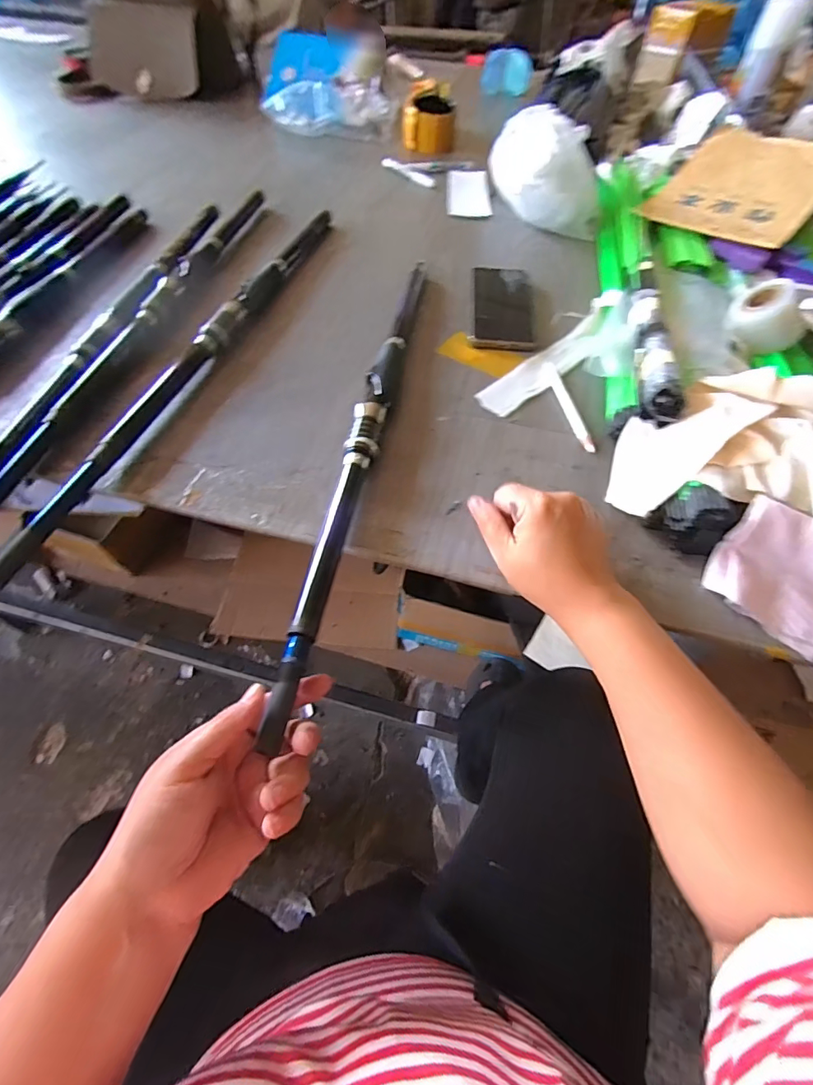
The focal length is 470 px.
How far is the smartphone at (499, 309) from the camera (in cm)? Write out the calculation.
Opposite edges: (502, 268), (502, 350)
Real size across the line of sight ~ 9.7 cm
Size in pixels = 350 - 268 = 82 px
Distance from the camera = focal length * real size / size in pixels = 470 * 9.7 / 82 = 55.6 cm
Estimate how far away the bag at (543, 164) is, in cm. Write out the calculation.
Opposite edges: (543, 103), (543, 231)
Real size across the line of sight ~ 18.2 cm
Size in pixels = 231 - 103 = 128 px
Distance from the camera = focal length * real size / size in pixels = 470 * 18.2 / 128 = 66.8 cm
